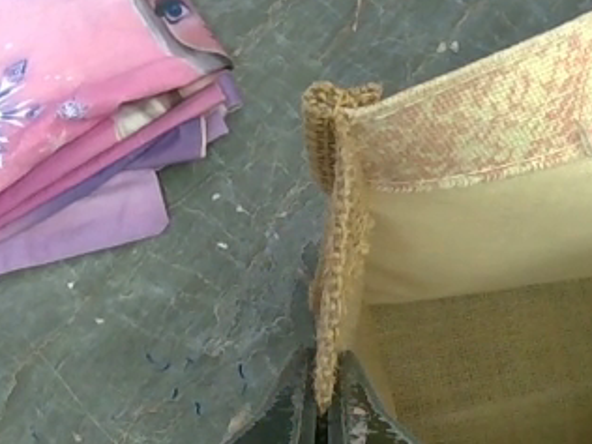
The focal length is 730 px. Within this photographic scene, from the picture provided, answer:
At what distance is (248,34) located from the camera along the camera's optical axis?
41.3cm

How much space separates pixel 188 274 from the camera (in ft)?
1.243

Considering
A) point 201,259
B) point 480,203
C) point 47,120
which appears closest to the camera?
point 480,203

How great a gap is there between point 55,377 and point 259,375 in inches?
4.02

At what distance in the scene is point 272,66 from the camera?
16.05 inches

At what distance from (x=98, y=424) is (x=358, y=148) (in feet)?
0.914

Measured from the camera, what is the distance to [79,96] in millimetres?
357

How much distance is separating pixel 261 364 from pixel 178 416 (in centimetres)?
4.8

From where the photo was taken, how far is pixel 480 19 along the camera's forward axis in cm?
41.1

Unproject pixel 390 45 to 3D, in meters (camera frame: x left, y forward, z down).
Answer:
(-0.053, 0.409, -0.097)

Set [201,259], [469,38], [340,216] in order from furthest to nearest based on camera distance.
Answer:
[469,38] > [201,259] > [340,216]

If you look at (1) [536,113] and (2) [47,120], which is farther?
(2) [47,120]

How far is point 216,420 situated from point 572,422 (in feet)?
0.578

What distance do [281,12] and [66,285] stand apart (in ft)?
0.621

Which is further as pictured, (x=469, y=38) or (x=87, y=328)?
(x=469, y=38)

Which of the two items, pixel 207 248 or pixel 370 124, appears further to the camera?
pixel 207 248

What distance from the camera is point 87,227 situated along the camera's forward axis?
1.245 ft

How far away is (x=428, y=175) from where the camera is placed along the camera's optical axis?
0.461 feet

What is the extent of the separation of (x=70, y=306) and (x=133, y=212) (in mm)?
58

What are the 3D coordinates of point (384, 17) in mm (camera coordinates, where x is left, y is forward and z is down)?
(-50, 413, -114)

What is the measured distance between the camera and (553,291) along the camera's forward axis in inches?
14.52

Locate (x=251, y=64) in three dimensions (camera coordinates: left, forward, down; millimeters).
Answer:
(24, 409, -86)

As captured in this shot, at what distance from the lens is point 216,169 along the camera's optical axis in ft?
1.290
